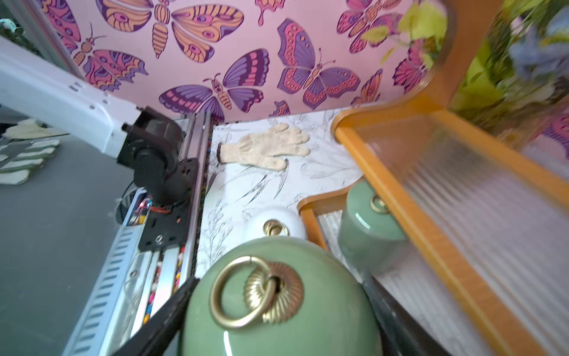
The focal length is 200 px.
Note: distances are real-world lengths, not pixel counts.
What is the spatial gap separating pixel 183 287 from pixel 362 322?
7.2cm

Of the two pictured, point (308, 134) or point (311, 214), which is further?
point (308, 134)

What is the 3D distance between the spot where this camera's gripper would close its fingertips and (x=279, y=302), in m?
0.024

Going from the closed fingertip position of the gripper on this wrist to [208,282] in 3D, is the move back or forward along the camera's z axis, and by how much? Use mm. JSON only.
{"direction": "back", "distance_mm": 17}

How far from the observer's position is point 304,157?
452 millimetres

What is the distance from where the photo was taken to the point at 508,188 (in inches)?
6.64

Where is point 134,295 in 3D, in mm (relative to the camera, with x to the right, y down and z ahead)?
(-197, 152, 270)

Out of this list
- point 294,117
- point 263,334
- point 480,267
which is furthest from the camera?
point 294,117

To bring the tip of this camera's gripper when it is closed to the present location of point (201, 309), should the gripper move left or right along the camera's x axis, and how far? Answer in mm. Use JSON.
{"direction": "left", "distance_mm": 29}

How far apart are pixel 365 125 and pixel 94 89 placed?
33.9 centimetres

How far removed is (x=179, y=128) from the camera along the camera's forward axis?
32.2 centimetres

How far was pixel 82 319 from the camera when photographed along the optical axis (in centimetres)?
25.3

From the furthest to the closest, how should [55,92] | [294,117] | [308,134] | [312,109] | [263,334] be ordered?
1. [312,109]
2. [294,117]
3. [308,134]
4. [55,92]
5. [263,334]

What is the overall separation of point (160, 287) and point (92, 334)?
0.079m

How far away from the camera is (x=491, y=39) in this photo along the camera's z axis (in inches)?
9.72

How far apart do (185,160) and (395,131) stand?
1.329ft

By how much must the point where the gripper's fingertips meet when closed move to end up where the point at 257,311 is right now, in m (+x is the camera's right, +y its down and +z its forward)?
(-0.008, -0.007, -0.027)

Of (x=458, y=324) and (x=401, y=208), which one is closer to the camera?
(x=401, y=208)

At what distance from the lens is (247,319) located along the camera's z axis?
0.067 metres

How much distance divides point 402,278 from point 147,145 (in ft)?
1.249

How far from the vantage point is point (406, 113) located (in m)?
0.244

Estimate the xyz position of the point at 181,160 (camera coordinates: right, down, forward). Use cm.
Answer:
(-21.6, -3.0, 44.2)

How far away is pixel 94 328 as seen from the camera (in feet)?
0.809

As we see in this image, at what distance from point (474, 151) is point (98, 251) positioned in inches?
20.26

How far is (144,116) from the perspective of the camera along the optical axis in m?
0.291

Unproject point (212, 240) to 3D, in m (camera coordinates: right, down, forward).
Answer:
(-0.109, 0.099, 0.322)

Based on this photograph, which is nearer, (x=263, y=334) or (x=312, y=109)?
(x=263, y=334)
